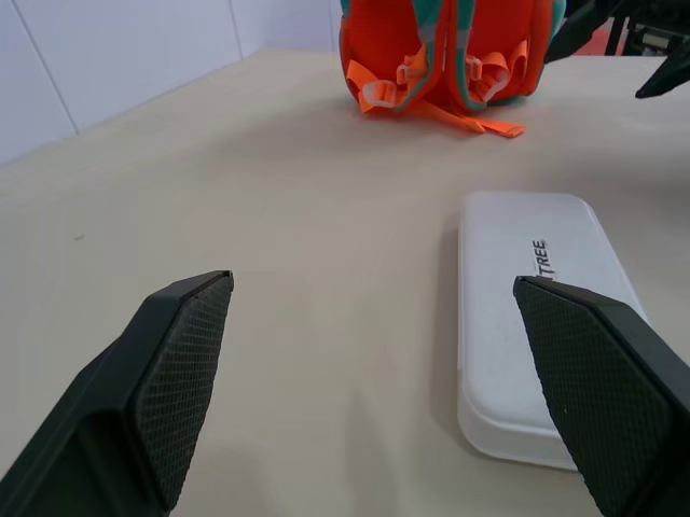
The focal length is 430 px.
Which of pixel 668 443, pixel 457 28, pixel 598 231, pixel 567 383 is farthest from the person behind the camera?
pixel 457 28

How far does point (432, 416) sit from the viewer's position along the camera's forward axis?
18.2cm

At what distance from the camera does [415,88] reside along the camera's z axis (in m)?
0.436

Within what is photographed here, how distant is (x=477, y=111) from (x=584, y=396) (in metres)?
0.425

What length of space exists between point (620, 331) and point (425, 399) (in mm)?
131

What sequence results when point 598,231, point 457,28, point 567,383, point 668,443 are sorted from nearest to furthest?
point 668,443, point 567,383, point 598,231, point 457,28

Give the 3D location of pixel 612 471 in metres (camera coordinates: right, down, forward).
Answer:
(0.043, 0.034, 0.067)

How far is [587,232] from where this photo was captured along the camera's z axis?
0.237m

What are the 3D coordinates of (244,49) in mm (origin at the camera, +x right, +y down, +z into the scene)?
(-197, -414, 824)

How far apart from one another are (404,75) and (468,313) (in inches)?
12.87

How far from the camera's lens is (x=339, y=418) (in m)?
0.184

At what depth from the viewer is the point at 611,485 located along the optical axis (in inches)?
2.63

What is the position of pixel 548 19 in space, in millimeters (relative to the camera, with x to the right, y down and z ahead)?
(197, -233, 405)

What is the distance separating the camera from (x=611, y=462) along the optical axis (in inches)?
2.63

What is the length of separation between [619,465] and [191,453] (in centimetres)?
7.1

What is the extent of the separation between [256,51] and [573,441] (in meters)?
0.925

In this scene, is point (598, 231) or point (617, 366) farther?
point (598, 231)

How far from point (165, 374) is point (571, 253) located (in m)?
0.218

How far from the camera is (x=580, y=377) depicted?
0.246 ft

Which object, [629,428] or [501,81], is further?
[501,81]

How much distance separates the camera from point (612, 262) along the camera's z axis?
21.6 cm

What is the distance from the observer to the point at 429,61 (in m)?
0.410

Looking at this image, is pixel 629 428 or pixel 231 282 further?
pixel 231 282
